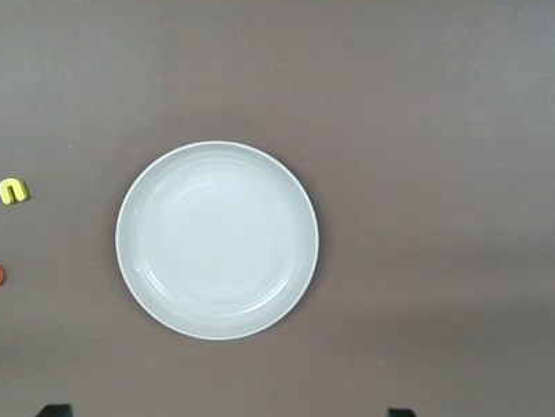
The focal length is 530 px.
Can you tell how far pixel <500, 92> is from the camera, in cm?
around 53.3 cm

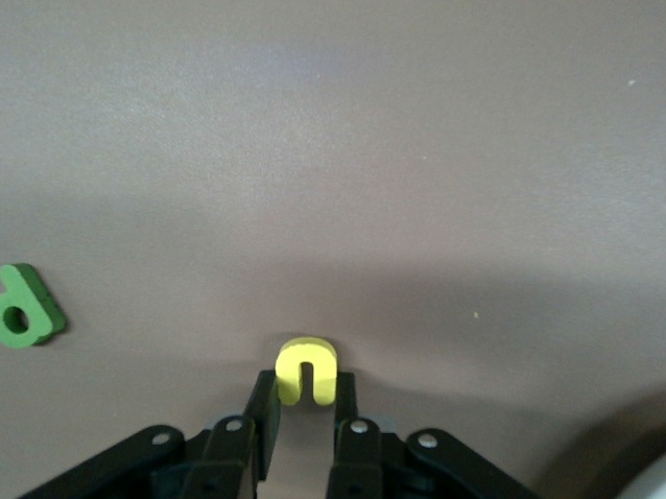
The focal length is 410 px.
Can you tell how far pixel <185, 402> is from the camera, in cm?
around 17.2 cm

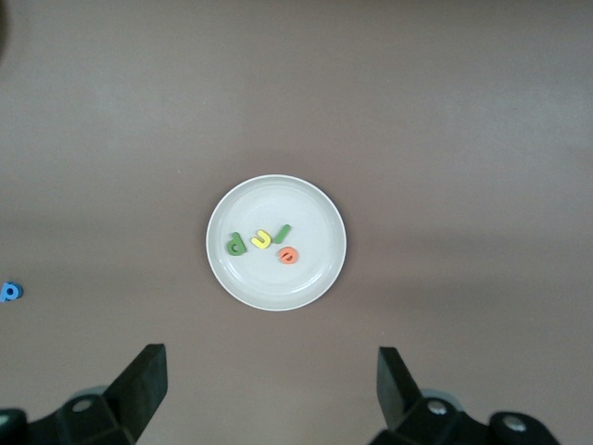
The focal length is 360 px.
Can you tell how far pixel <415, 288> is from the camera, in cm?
around 54.3 cm

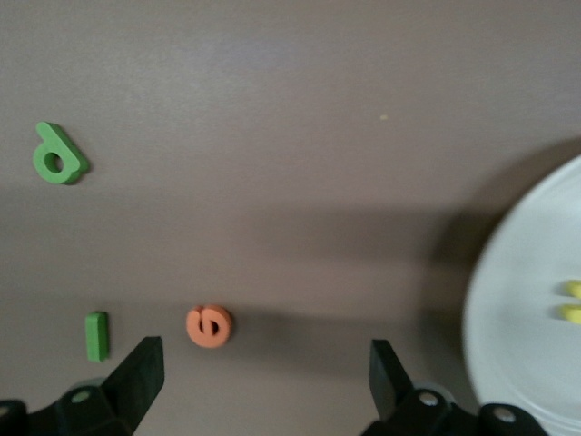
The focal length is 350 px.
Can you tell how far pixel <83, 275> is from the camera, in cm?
around 21.7 cm

